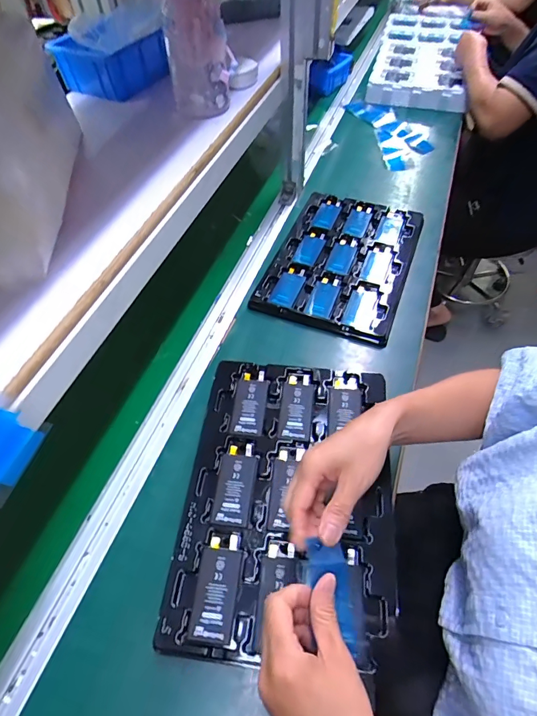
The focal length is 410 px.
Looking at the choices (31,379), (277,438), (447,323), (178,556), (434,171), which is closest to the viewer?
(31,379)

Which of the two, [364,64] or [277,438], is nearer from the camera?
[277,438]

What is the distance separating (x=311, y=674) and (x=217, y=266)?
0.68m

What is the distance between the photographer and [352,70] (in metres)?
1.21

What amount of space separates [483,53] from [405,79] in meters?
0.20

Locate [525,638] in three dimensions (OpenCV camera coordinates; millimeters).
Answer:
(168, 183, 268)

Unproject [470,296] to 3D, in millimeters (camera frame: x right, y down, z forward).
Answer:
(725, -221, 1478)

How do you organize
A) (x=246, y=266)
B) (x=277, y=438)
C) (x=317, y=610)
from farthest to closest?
(x=246, y=266)
(x=277, y=438)
(x=317, y=610)

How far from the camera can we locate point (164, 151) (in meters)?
0.64

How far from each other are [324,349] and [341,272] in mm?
161

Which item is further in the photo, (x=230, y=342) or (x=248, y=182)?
(x=248, y=182)

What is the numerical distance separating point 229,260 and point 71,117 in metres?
0.35

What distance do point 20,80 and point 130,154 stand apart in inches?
6.50

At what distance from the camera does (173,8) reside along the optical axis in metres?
0.49

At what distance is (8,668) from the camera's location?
0.42 meters

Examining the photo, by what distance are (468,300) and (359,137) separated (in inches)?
28.96

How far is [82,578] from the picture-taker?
464mm

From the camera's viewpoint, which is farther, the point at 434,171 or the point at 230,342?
the point at 434,171

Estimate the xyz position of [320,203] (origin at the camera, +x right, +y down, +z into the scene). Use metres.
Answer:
(0.105, -0.314, 0.838)

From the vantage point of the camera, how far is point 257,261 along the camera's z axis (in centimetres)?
75.4

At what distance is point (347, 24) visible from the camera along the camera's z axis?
4.215ft

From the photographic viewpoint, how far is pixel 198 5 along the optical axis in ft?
1.59

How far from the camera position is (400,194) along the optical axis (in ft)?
2.77
